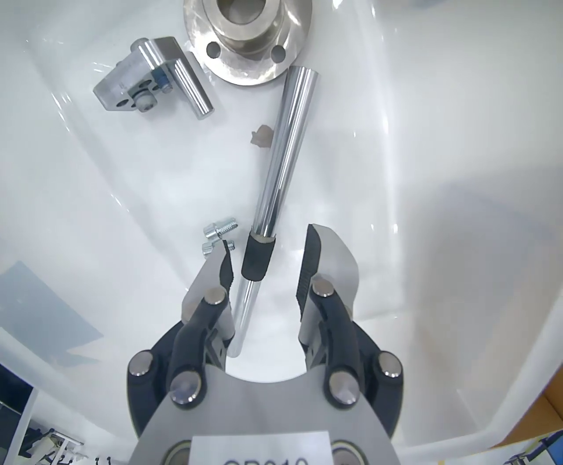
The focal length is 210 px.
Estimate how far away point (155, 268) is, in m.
0.173
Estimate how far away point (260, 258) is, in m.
0.147
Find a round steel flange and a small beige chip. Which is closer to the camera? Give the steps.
Round steel flange: at (249, 36), depth ≈ 8.9 cm
Small beige chip: at (261, 134), depth ≈ 12.1 cm
Compare the depths: 8.9 < 12.1
Closer to the camera: round steel flange
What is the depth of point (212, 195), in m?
0.140
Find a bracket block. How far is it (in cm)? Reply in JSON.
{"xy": [150, 83], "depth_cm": 9.3}
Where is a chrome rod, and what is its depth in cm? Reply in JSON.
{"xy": [284, 146], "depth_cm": 11.4}
